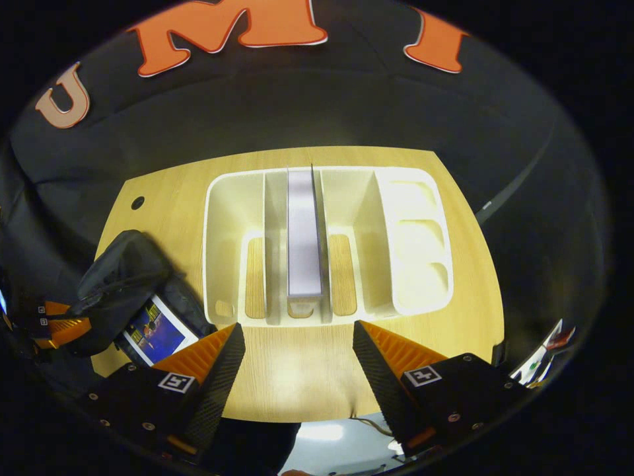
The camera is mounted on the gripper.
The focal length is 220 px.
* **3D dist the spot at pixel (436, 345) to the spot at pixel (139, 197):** 87.9 centimeters
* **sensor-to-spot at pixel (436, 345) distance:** 30.9 centimeters
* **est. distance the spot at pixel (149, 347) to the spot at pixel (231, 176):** 39.7 centimeters
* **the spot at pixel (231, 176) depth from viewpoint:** 26.1 centimeters
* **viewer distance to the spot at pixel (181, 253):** 38.5 centimeters
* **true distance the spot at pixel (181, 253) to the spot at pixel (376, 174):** 41.4 centimeters
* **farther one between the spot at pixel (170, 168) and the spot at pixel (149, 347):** the spot at pixel (170, 168)
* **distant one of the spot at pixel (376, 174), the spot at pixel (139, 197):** the spot at pixel (139, 197)
